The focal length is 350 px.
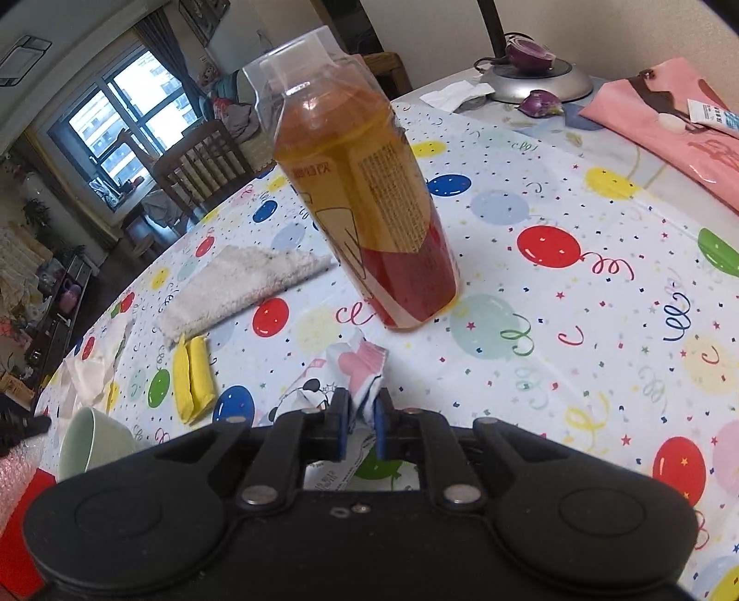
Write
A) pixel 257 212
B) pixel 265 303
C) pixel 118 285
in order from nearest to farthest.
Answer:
pixel 265 303 < pixel 257 212 < pixel 118 285

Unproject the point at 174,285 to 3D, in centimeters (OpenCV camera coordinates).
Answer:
(-25.9, -4.3, 42.5)

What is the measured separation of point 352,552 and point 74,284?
425.1cm

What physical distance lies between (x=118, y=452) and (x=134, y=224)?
3672 mm

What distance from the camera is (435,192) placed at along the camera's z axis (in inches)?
12.17

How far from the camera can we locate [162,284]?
0.448 metres

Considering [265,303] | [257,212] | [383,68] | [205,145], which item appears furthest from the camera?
[205,145]

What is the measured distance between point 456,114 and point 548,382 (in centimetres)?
36.9

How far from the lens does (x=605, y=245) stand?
0.200 metres

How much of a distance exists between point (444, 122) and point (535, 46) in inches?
7.29

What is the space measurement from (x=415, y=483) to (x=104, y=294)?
148.94 inches

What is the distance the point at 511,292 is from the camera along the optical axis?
0.703 ft

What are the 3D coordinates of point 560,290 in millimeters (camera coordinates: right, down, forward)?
(129, -17, 199)

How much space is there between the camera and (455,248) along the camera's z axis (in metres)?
0.257

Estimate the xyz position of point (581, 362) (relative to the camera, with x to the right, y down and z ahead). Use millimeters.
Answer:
(125, 26, 168)

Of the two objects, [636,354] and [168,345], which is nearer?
[636,354]

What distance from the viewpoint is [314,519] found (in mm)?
54

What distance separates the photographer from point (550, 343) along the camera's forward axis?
0.600 feet

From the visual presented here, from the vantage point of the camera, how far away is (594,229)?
21.2 cm

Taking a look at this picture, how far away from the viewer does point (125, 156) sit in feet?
11.535

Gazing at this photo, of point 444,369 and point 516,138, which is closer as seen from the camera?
point 444,369
